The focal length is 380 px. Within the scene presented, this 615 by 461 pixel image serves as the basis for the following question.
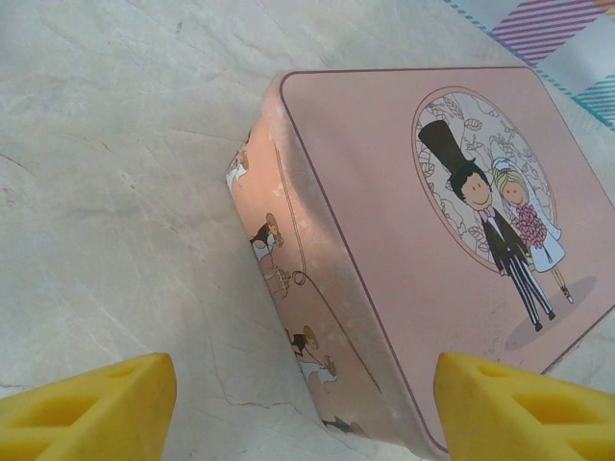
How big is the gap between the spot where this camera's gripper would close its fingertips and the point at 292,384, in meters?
0.13

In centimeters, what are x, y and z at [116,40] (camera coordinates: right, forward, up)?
(-11.5, 23.2, 11.9)

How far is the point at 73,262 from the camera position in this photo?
0.18m

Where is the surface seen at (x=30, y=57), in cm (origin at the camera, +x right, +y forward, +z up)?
(-14.9, 20.4, 9.6)

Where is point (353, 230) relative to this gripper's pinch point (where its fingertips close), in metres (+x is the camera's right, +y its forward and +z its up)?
(0.021, 0.067, 0.036)

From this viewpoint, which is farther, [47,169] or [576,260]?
[576,260]

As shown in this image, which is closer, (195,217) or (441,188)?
(441,188)

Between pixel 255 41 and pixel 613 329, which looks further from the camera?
pixel 613 329

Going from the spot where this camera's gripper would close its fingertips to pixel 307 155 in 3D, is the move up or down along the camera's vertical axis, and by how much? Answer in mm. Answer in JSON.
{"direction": "up", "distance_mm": 68}

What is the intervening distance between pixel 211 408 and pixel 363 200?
12.7 cm

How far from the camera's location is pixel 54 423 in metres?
0.07

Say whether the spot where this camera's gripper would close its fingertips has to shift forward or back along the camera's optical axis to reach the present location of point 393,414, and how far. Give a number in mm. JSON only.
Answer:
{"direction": "forward", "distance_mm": 60}

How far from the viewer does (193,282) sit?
0.20m

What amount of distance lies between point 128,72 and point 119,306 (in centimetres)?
14.2

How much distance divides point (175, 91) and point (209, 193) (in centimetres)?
7.2

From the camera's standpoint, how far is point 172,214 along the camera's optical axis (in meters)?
0.21

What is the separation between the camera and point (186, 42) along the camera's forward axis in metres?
0.26

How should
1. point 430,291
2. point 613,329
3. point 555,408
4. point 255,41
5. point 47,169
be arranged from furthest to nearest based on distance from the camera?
point 613,329 → point 255,41 → point 47,169 → point 430,291 → point 555,408

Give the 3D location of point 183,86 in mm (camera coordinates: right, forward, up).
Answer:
(-77, 242, 94)

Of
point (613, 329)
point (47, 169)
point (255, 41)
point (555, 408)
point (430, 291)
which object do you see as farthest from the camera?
point (613, 329)

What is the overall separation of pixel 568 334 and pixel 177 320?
20.5 cm

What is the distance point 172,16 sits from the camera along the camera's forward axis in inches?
10.12

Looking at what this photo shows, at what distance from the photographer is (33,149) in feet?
0.62

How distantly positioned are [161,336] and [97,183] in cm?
8.7

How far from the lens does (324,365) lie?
191 mm

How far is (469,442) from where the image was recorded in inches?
3.02

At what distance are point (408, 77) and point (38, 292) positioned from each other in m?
0.22
